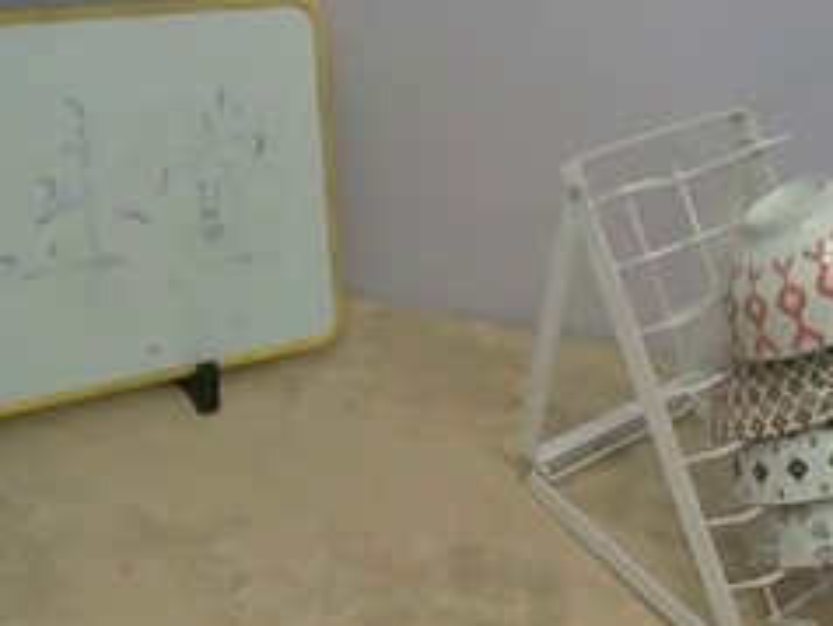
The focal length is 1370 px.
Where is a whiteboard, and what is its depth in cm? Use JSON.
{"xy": [78, 197], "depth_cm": 75.3}
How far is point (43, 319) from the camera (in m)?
0.76
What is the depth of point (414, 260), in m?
0.93
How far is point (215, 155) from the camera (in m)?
0.79
